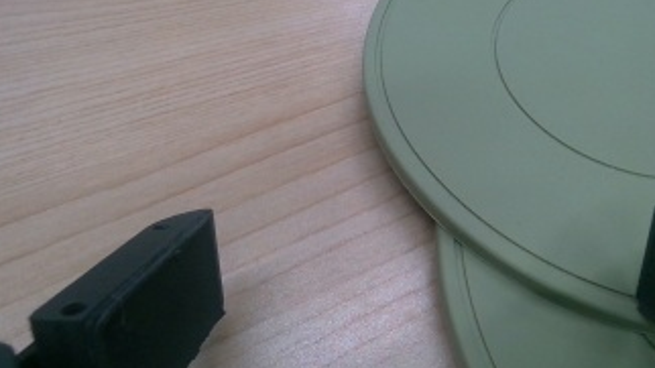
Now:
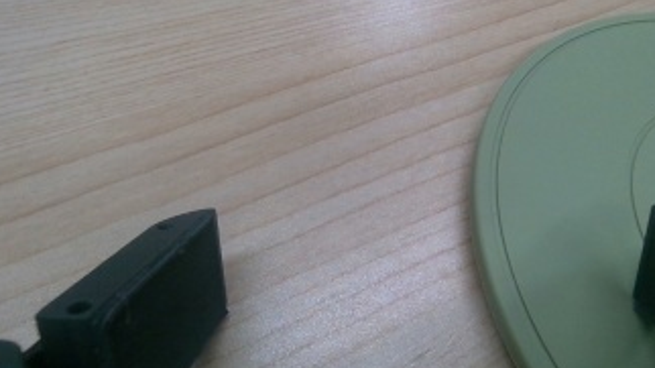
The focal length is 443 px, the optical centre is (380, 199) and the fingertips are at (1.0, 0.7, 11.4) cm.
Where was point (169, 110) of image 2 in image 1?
[140, 157]
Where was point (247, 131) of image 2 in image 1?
[216, 175]
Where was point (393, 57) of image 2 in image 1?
[362, 96]
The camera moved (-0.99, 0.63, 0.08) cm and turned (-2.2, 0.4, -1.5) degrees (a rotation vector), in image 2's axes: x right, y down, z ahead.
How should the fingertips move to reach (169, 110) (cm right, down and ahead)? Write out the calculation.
Same point in image 1: (140, 157)
Lens distortion: small
Without the rotation = (140, 157) rotated by (2.2, -0.4, 1.5) degrees = (136, 133)
Shift in x = 136 − 169 = -33 px
Pixels from centre = 136 − 380 = -244 px
Depth = (focal length × move right − pixels from centre × move ahead) / shift = (443 × (-0.99) − (-244) × 0.08) / (-33) = (-438.57 − (-19.52)) / (-33) = -419.05 / (-33) = 12.7 cm
Right of the camera = (x − centre x) × depth / focal length = (169 − 380) × 12.7 / 443 = -6.0 cm
Down from the camera = (y − centre y) × depth / focal length = (110 − 199) × 12.7 / 443 = -2.6 cm
Offset = (right, down, depth) − fingertips = (-6.0, -2.6, 12.7) − (1.0, 0.7, 11.4) = (-7.0, -3.3, 1.3) cm
Is that point where the fingertips would close? no
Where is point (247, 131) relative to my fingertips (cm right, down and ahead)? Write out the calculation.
Same point in image 1: (216, 175)
Lens distortion: small
Without the rotation = (216, 175) rotated by (2.2, -0.4, 1.5) degrees = (213, 153)
Shift in x = 213 − 247 = -34 px
Pixels from centre = 213 − 380 = -167 px
Depth = (focal length × move right − pixels from centre × move ahead) / shift = (443 × (-0.99) − (-167) × 0.08) / (-34) = (-438.57 − (-13.36)) / (-34) = -425.21 / (-34) = 12.5 cm
Right of the camera = (x − centre x) × depth / focal length = (247 − 380) × 12.5 / 443 = -3.8 cm
Down from the camera = (y − centre y) × depth / focal length = (131 − 199) × 12.5 / 443 = -1.9 cm
Offset = (right, down, depth) − fingertips = (-3.8, -1.9, 12.5) − (1.0, 0.7, 11.4) = (-4.8, -2.6, 1.1) cm
Is that point where the fingertips would close? no
